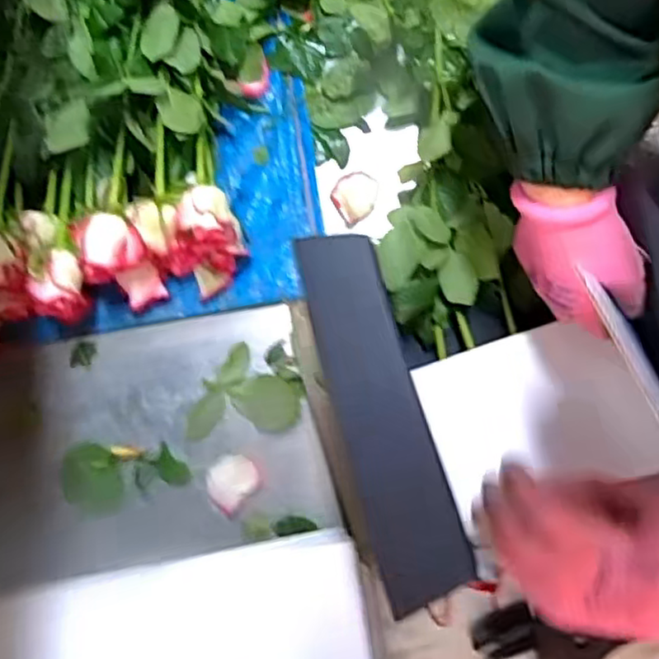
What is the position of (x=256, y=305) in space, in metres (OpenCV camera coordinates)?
(-0.065, -0.027, 0.599)

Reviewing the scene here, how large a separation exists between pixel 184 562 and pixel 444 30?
0.489 metres

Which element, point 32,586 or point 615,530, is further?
point 32,586

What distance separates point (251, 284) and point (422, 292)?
16.9 centimetres

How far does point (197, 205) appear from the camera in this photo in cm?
53.8

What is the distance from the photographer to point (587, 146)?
34.1cm

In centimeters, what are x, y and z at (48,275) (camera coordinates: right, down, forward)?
(-22.5, -4.9, 54.1)

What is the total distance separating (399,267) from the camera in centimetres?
51.4

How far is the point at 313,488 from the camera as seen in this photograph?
580 mm

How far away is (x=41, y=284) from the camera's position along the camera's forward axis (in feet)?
1.776

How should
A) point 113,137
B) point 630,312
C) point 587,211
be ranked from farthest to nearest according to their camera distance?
point 113,137 → point 630,312 → point 587,211

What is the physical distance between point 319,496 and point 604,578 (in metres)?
0.241

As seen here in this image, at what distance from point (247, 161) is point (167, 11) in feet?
0.519

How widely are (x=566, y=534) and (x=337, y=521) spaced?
0.211 meters

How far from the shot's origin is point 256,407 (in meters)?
0.587

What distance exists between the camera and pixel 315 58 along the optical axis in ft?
2.024

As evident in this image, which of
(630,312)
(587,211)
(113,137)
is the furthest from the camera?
(113,137)

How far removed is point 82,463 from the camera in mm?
606

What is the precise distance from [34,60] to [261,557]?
0.484 meters

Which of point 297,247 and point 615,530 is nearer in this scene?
point 615,530

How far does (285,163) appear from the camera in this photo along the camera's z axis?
24.08 inches

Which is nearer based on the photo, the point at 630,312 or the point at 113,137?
the point at 630,312

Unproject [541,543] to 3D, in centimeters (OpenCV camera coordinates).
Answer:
(12.5, 11.9, 40.7)
